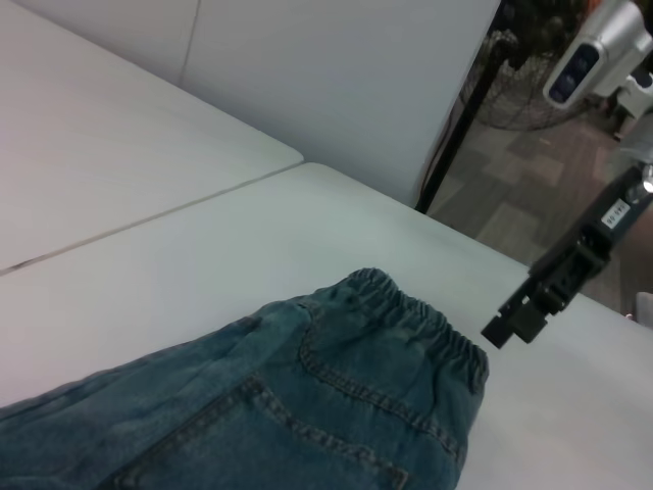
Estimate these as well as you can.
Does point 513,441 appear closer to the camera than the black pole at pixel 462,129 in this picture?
yes

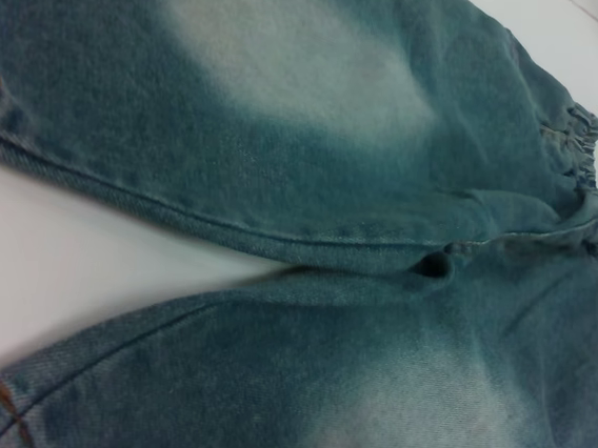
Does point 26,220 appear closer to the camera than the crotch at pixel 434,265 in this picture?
yes

